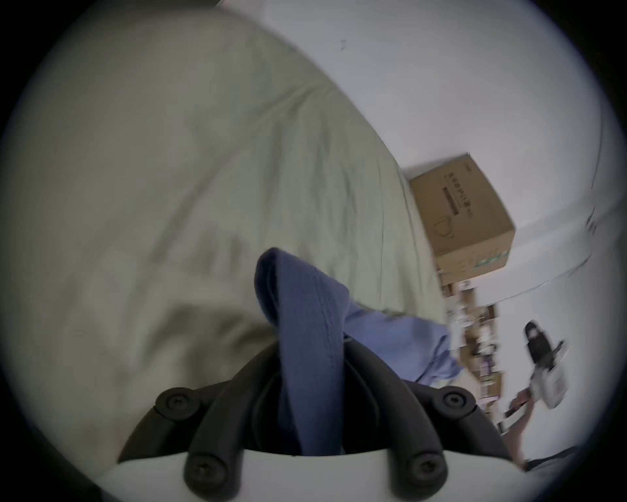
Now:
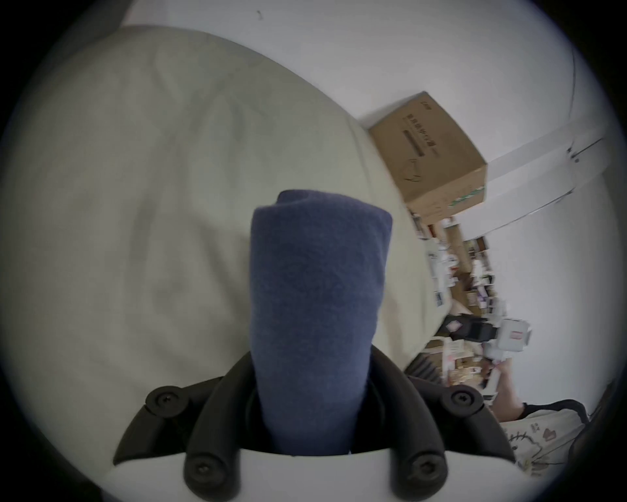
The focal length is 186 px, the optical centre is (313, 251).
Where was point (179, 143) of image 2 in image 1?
[273, 132]
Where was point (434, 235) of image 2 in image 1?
[453, 294]
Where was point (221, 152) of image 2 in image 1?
[309, 157]
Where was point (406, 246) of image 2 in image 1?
[433, 299]
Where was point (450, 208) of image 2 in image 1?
[473, 269]
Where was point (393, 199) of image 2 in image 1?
[424, 251]
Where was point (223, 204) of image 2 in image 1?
[309, 205]
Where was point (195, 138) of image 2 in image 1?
[287, 134]
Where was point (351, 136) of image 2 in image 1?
[398, 183]
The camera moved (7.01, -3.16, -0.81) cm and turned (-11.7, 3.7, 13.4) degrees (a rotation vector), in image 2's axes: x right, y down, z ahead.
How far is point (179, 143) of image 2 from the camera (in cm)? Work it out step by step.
Same point in image 1: (273, 132)
Lens distortion: too large to triangulate
Depth: about 16.7 cm
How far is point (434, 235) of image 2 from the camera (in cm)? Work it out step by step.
Same point in image 1: (453, 294)
Lens distortion: too large to triangulate
Depth: about 118.8 cm
